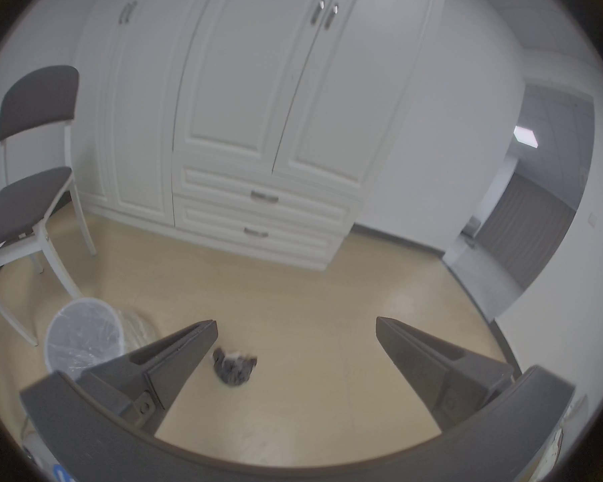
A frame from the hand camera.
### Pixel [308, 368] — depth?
0.518 metres

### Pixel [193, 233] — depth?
0.751 metres

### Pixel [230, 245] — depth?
0.804 metres

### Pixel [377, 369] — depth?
0.571 metres

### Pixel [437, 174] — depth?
1.156 metres

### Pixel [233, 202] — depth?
0.656 metres

